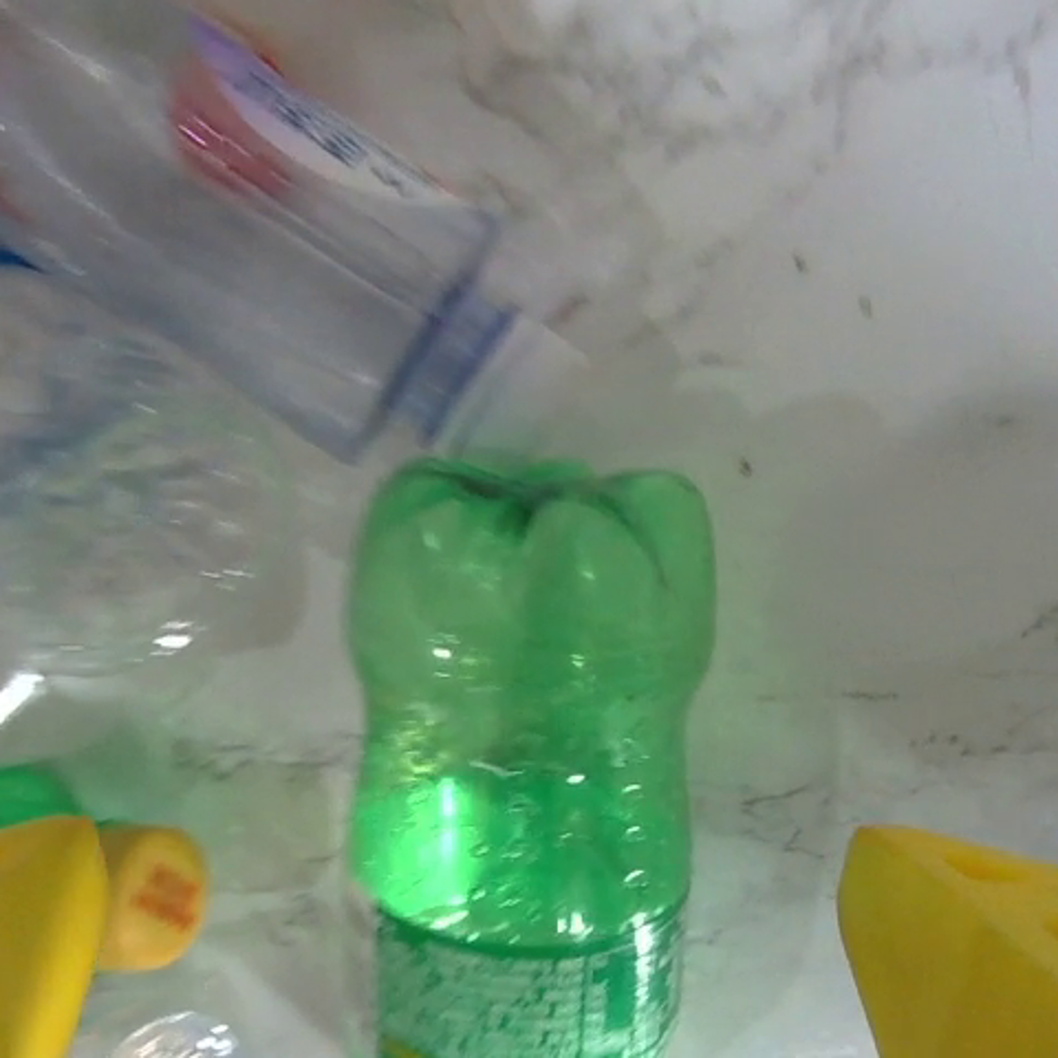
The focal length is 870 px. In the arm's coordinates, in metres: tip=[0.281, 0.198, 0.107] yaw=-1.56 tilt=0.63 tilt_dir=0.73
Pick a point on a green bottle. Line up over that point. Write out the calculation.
Green bottle: at (530, 622)
Spot straight below the gripper: (585, 791)
Error right in the picture ≈ -0.007 m
Error up in the picture ≈ 0.025 m
Picture right, in the arm's axes = (cos(yaw), sin(yaw)) = (cos(-1.56), sin(-1.56)) = (0.011, -1.000)
Picture up, in the arm's axes = (-sin(yaw), cos(yaw)) = (1.000, 0.011)
Move = error right × picture right + error up × picture up = -0.007 × (0.011, -1.000) + 0.025 × (1.000, 0.011) = (0.025, 0.007) m
Target = tip + move = (0.281, 0.198) + (0.025, 0.007) = (0.306, 0.205) m
Length of the move = √(0.025² + 0.007²) = 0.026 m
Already lined up (within 0.02 m)? 0.026 ≥ 0.02, so no
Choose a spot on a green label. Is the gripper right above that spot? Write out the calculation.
Green label: at (452, 997)
Spot straight below the gripper: (585, 791)
Error right in the picture ≈ -0.019 m
Error up in the picture ≈ -0.032 m
Picture right, in the arm's axes = (cos(yaw), sin(yaw)) = (cos(-1.56), sin(-1.56)) = (0.011, -1.000)
Picture up, in the arm's axes = (-sin(yaw), cos(yaw)) = (1.000, 0.011)
Move = error right × picture right + error up × picture up = -0.019 × (0.011, -1.000) + (-0.032) × (1.000, 0.011) = (-0.032, 0.019) m
Target = tip + move = (0.281, 0.198) + (-0.032, 0.019) = (0.249, 0.217) m
Length of the move = √((-0.032)² + 0.019²) = 0.037 m
Lined up (within 0.02 m)? 0.037 ≥ 0.02, so no
